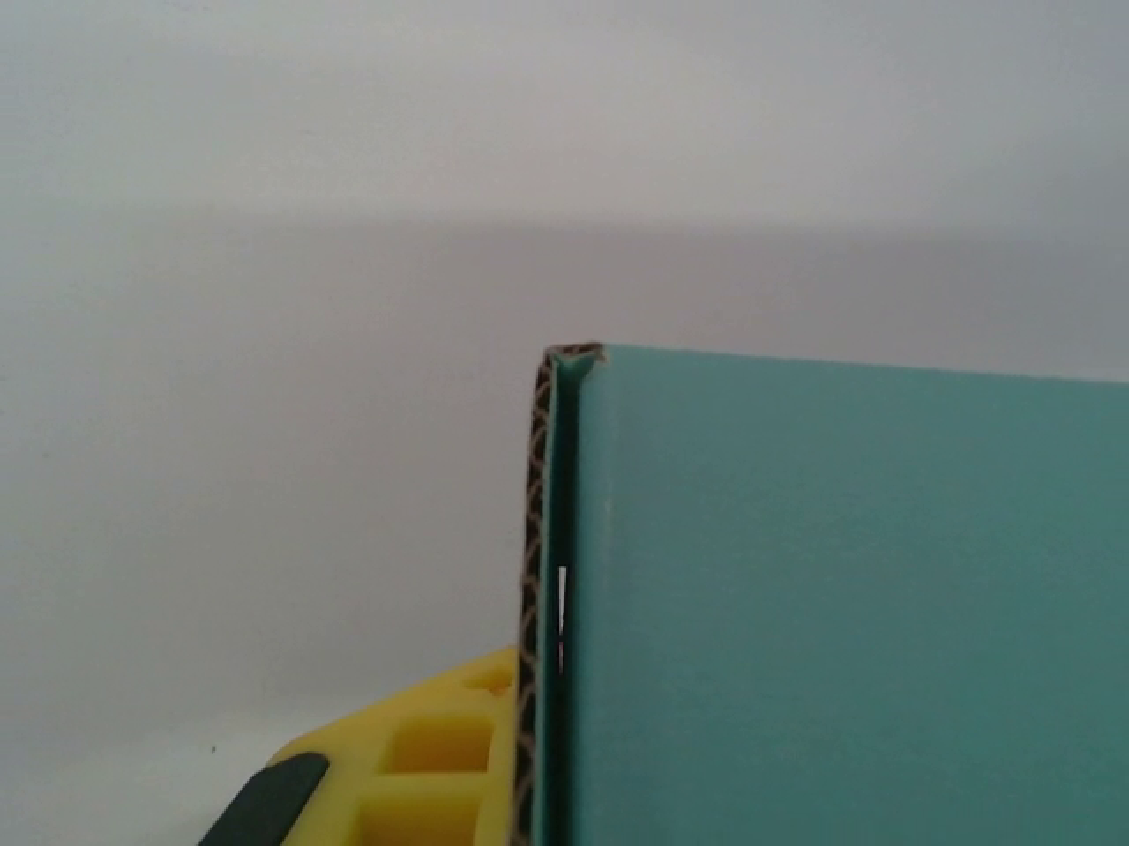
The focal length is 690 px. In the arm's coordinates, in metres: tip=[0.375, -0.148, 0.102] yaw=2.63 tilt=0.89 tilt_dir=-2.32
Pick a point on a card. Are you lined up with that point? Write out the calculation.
Card: pixel (847, 617)
Where the gripper would land if lowered straight down: (572, 679)
Gap right in the image: about 0.009 m
Gap up in the image: about 0.003 m
Image right, in the arm's axes = (cos(yaw), sin(yaw)) = (cos(2.63), sin(2.63)) = (-0.872, 0.490)
Image up, in the arm's axes = (-sin(yaw), cos(yaw)) = (-0.490, -0.872)
Move = gap right * image right + gap up * image up = 0.009 * (-0.872, 0.490) + 0.003 * (-0.490, -0.872) = (-0.009, 0.002) m
Target = tip + move = (0.375, -0.148) + (-0.009, 0.002) = (0.366, -0.146) m
Length of the move = sqrt((-0.009)^2 + 0.002^2) = 0.009 m
Lined up (within 0.02 m)? 0.009 < 0.02, so yes
